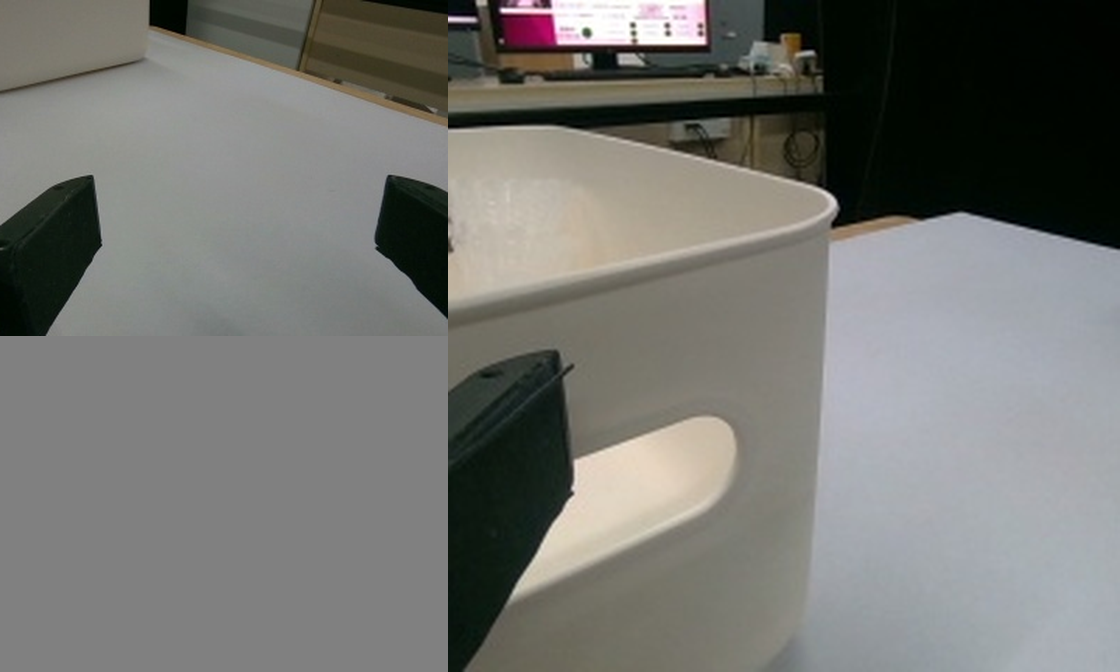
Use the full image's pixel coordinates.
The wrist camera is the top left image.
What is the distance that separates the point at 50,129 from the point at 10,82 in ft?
0.325

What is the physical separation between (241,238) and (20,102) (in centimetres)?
27.3

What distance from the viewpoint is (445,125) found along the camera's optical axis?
1.313 feet

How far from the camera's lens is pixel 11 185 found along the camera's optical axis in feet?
0.677

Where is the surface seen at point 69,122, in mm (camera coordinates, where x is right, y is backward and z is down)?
(-148, -284, -44)

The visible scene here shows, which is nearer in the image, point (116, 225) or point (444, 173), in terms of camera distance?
point (116, 225)

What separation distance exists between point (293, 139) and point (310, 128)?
0.037 meters

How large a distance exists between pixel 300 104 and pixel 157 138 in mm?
192

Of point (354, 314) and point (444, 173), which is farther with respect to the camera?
point (444, 173)

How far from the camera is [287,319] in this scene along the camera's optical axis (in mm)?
153

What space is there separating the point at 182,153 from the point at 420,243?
207 millimetres

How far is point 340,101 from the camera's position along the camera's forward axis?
0.404 meters

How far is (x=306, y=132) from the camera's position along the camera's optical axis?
0.322 m

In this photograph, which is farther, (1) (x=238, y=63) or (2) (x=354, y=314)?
(1) (x=238, y=63)

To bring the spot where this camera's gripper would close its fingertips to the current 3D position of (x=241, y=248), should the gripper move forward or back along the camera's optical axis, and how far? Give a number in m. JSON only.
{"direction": "forward", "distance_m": 0.074}

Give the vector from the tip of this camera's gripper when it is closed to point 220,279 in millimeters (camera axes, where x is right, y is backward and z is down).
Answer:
(-6, -55, 55)

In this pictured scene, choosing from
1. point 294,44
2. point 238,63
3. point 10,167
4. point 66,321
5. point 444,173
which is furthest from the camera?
point 294,44

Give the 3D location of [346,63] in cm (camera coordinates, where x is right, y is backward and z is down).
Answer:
(55.2, -139.6, -47.2)

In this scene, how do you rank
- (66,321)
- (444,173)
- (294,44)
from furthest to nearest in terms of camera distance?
(294,44) → (444,173) → (66,321)

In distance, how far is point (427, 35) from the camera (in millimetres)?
1175

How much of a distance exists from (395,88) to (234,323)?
1.441 meters

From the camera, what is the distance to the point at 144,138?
27.7 centimetres

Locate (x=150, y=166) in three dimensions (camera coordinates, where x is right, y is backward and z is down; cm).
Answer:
(-6.0, -24.4, -0.2)

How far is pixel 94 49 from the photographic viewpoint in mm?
371

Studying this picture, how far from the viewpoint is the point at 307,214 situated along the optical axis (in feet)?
0.717

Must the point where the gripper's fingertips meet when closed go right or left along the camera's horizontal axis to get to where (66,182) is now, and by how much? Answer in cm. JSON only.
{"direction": "left", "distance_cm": 4.9}

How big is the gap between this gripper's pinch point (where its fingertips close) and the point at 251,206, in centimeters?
10.9
